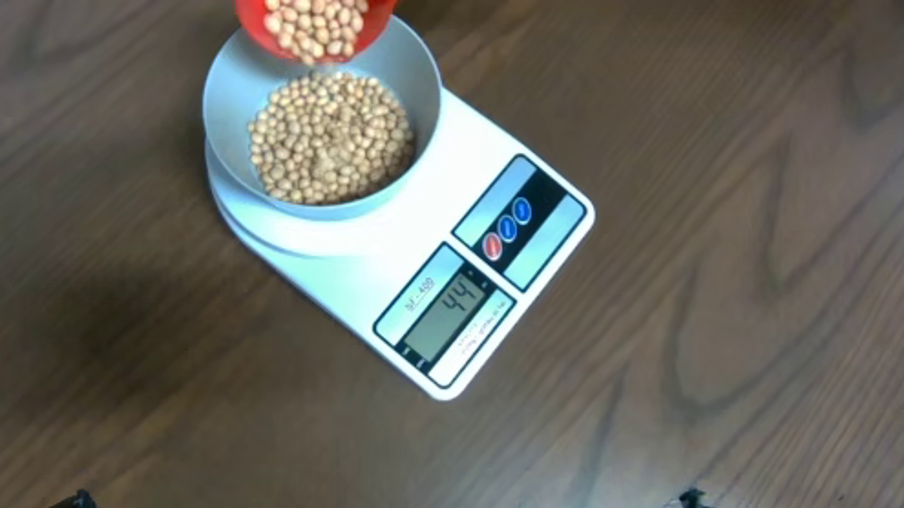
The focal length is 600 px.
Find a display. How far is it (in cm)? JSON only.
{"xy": [459, 300], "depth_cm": 34.2}
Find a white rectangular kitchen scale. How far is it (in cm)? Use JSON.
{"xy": [426, 271], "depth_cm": 34.1}
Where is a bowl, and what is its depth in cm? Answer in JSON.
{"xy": [249, 74], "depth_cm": 32.0}
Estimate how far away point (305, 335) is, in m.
0.355
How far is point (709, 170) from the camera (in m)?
0.382
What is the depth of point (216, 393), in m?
0.347
